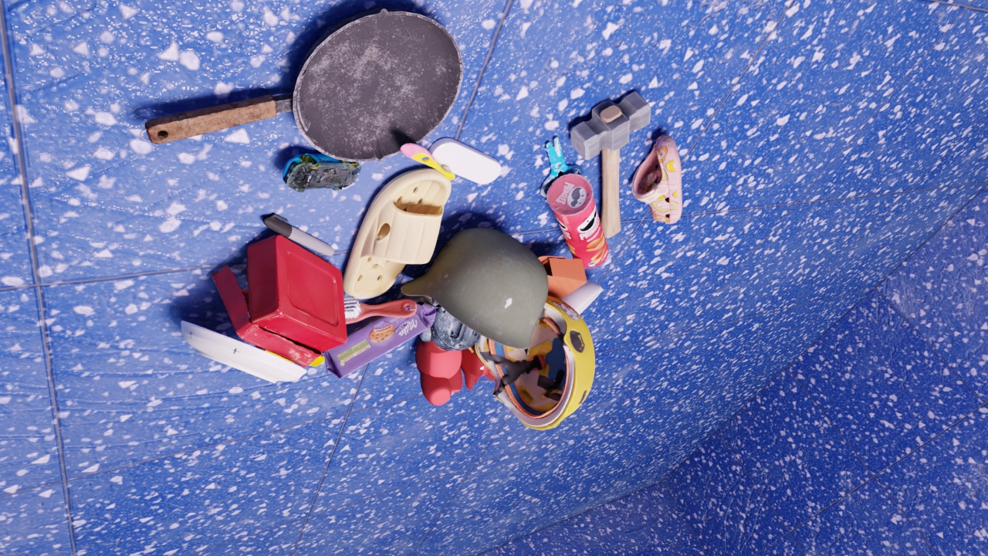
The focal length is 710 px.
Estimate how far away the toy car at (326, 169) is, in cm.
87.6
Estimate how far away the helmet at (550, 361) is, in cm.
124.6
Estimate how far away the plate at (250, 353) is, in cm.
98.9
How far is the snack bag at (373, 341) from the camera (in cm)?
116.0
